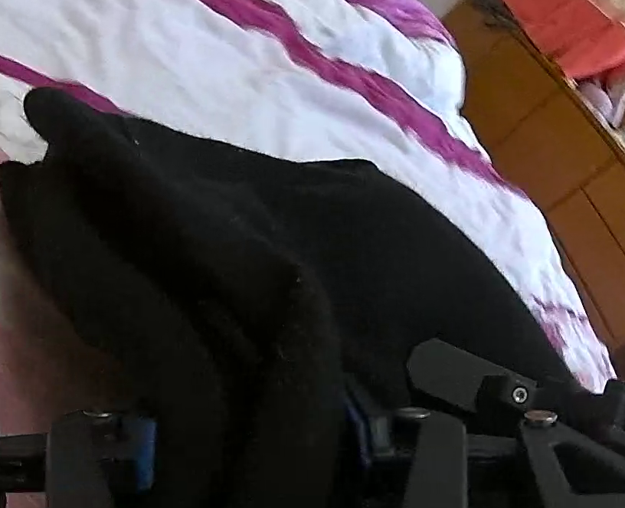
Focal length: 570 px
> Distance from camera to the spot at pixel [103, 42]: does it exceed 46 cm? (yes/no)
no
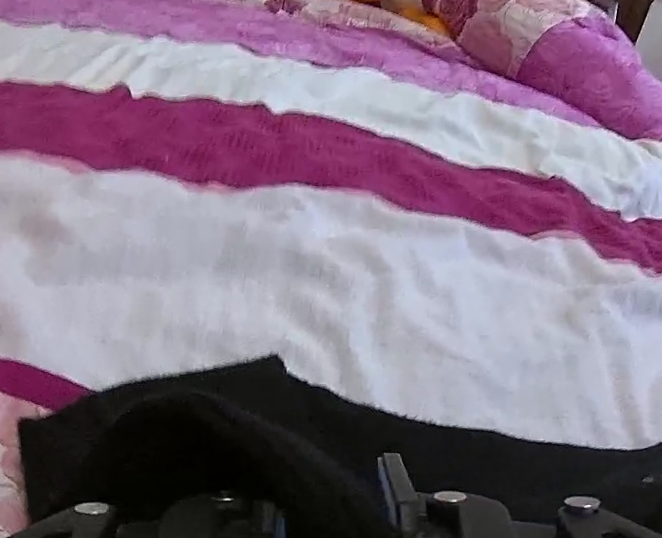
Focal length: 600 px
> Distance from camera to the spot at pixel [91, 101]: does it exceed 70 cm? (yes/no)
no
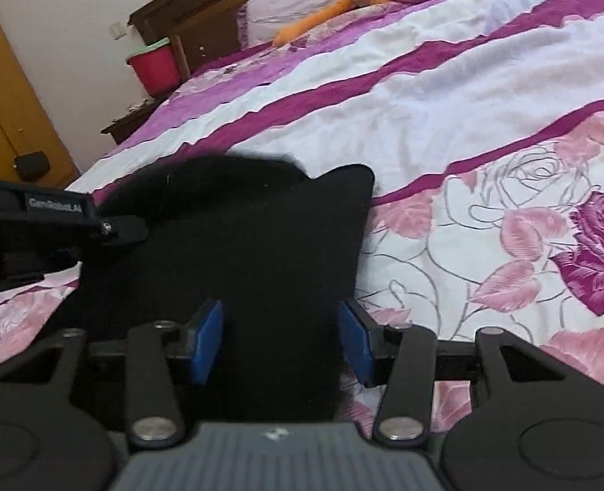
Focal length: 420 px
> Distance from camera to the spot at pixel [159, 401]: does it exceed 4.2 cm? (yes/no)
yes
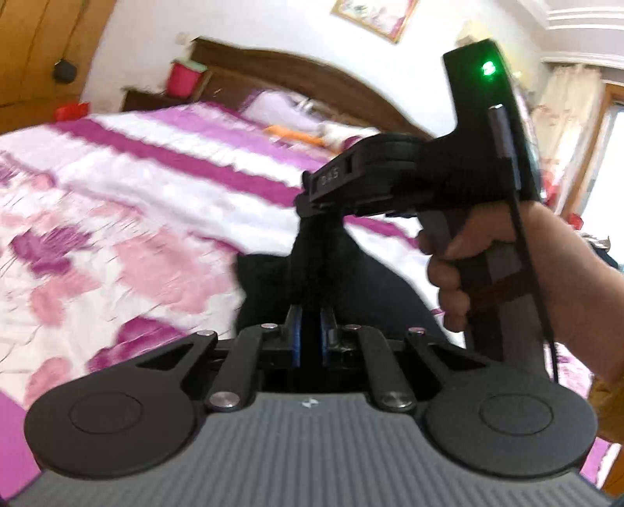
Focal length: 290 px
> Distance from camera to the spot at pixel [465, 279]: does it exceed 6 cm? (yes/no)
yes
